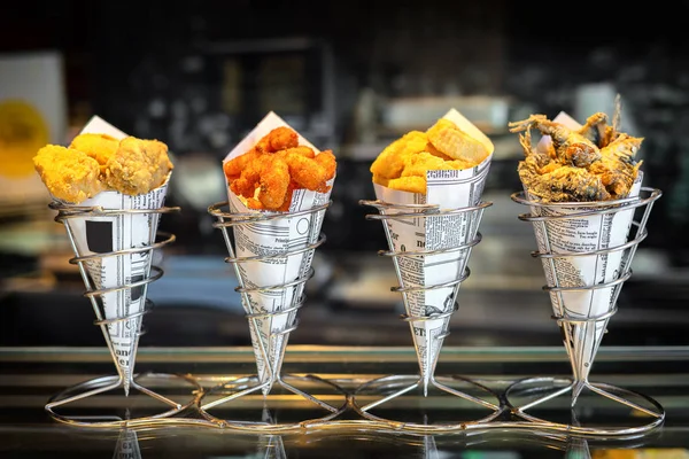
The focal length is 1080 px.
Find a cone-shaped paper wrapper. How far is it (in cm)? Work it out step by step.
Position in the image: (273, 267)
Endpoints: (266, 391), (278, 116)
Size in pixels = sqrt((278 - 266)^2 + (391 - 116)^2) = 275 px
True size: about 22.6 cm
Distance from the camera = focal length * true size / size in pixels = 1080 * 22.6 / 275 = 88.8 cm
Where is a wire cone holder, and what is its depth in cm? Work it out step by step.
Position in the image: (586, 293)
Endpoints: (579, 433), (590, 203)
Size in pixels = sqrt((590 - 579)^2 + (433 - 203)^2) = 230 px
True size: about 18.6 cm
Distance from the camera = focal length * true size / size in pixels = 1080 * 18.6 / 230 = 87.3 cm
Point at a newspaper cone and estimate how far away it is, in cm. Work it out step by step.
Position in the image: (582, 270)
Endpoints: (573, 403), (578, 125)
Size in pixels = sqrt((578 - 573)^2 + (403 - 125)^2) = 278 px
True size: about 22.3 cm
Distance from the camera = focal length * true size / size in pixels = 1080 * 22.3 / 278 = 86.6 cm
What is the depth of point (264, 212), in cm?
86.2
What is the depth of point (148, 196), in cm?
89.0
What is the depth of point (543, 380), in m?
0.958
